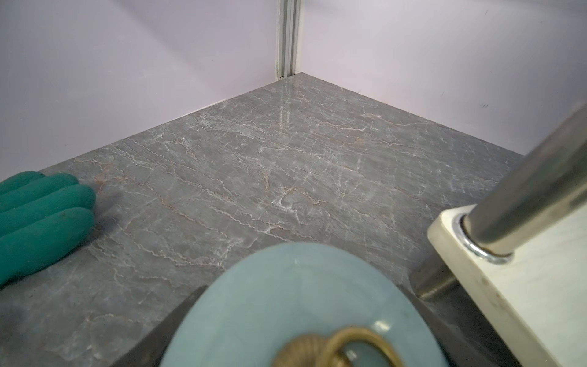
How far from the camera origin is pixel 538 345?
85mm

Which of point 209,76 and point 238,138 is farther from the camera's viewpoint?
point 209,76

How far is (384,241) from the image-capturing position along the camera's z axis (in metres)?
0.186

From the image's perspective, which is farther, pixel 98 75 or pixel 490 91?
pixel 490 91

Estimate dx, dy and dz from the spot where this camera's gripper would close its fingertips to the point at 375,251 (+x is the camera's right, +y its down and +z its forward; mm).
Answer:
(69, 7, 83)

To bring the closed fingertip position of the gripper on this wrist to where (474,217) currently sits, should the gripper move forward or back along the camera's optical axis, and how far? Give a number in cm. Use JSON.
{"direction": "forward", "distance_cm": 1.8}

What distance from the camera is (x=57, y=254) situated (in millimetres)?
145

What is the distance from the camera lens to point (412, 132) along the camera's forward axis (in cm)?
32.9

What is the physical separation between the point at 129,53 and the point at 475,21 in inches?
19.30

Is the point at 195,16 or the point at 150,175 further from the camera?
the point at 195,16

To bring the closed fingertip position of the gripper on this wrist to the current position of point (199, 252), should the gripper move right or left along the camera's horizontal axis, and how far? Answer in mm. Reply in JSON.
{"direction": "left", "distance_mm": 77}

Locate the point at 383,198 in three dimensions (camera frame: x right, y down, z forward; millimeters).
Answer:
(94, 18, 223)

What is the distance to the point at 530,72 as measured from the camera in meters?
0.290

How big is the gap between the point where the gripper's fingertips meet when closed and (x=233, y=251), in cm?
8.8

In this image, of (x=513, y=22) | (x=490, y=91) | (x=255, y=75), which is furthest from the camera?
(x=255, y=75)

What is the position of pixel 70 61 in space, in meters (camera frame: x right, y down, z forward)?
(-0.261, -0.129, 0.237)

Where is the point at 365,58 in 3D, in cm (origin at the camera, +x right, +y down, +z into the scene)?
(13.6, -22.5, 40.3)

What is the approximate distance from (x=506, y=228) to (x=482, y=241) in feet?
0.043

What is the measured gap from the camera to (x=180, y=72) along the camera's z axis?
33.5 cm

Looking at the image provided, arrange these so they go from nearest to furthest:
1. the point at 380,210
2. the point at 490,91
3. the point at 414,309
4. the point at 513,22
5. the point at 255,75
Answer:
1. the point at 414,309
2. the point at 380,210
3. the point at 513,22
4. the point at 490,91
5. the point at 255,75

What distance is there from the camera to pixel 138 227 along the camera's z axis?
6.84 inches

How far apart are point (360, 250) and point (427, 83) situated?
33.7 cm

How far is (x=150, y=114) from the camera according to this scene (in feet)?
1.065

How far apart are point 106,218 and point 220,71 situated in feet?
1.012

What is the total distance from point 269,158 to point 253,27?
11.91 inches

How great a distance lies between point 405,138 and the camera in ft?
1.034

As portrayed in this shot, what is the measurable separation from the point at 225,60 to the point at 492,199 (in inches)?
16.83
